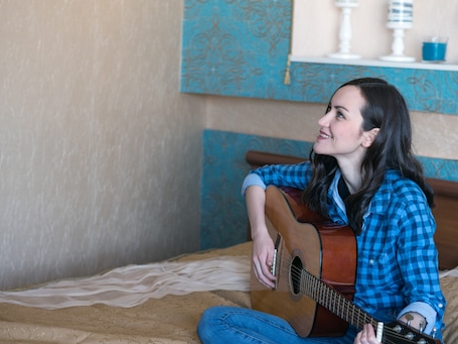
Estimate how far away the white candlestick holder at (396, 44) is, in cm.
273.8
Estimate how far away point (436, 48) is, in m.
2.656
